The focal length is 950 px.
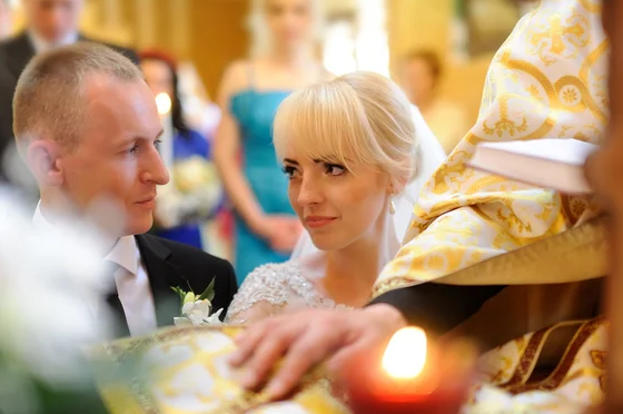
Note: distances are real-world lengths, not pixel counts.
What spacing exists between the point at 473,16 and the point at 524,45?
25.6 ft

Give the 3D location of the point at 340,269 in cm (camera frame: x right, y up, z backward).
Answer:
(7, -16, -234)

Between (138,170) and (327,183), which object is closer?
(138,170)

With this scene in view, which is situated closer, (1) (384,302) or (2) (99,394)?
(2) (99,394)

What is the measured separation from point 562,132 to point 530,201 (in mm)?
125

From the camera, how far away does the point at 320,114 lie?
2.20 metres

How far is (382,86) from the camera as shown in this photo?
7.52ft

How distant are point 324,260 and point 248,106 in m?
1.81

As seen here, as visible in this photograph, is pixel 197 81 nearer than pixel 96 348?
No

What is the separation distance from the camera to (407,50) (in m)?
9.87

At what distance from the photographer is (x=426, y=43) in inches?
386

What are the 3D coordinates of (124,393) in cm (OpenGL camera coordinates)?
(-16, -16, -83)

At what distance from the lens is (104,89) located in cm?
191

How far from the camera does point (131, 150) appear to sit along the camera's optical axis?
185cm

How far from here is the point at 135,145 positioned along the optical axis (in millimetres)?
1850

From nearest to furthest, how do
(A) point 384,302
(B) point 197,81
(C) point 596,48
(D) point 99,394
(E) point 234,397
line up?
(D) point 99,394 < (E) point 234,397 < (A) point 384,302 < (C) point 596,48 < (B) point 197,81

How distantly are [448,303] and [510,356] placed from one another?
0.10 m

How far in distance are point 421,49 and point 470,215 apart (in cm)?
803

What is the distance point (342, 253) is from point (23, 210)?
160 cm

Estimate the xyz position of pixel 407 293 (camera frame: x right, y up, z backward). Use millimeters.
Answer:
(110, -99, -1080)

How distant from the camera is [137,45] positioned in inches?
559

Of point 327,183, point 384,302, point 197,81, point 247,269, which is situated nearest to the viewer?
point 384,302

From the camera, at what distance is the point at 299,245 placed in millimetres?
2942
